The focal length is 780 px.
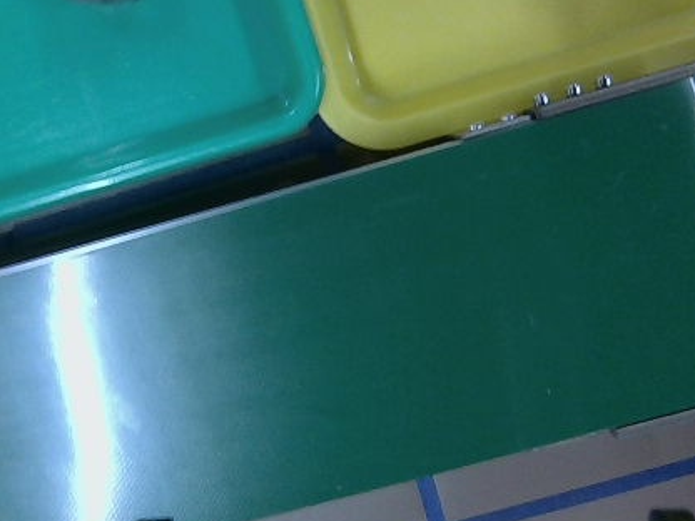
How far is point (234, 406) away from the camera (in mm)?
365

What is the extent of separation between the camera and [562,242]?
13.72 inches

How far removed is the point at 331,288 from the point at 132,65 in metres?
0.16

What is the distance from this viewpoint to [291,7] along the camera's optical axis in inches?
14.32

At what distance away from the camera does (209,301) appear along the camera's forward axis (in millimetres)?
357

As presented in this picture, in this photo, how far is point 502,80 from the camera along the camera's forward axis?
0.39 meters

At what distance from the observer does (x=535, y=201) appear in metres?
0.34

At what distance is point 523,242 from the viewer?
34.9 centimetres

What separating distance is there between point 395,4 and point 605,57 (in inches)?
4.24

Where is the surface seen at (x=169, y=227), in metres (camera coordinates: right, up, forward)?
(-0.080, 0.015, 0.351)

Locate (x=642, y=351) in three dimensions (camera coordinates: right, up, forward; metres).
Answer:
(0.135, -0.042, 0.356)

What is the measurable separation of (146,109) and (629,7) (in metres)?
0.25

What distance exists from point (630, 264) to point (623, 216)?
0.073 ft

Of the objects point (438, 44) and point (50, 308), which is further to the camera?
point (438, 44)

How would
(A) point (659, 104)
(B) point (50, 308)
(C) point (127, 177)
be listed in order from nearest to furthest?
(A) point (659, 104) < (B) point (50, 308) < (C) point (127, 177)

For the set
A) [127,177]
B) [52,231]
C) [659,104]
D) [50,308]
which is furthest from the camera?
[52,231]

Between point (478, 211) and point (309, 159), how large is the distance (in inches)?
4.19

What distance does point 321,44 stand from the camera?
372mm

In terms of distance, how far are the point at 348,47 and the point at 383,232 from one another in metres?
0.11

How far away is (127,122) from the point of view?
40.5 cm

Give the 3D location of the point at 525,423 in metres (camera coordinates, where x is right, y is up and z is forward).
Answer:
(0.083, -0.076, 0.363)

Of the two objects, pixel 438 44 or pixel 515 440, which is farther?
pixel 438 44

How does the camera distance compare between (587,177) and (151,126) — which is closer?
(587,177)
